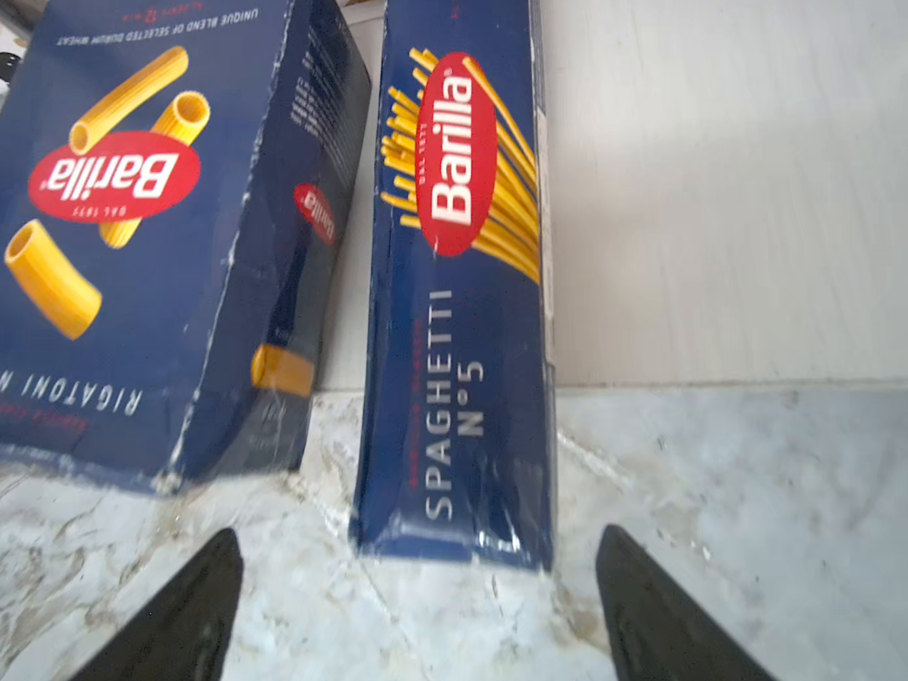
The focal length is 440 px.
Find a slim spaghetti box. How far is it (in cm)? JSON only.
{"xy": [457, 292], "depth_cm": 15.5}
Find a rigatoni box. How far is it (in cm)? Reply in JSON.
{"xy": [126, 235], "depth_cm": 16.2}
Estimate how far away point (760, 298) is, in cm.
16.6
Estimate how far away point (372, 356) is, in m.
0.165
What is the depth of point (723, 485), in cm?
20.8
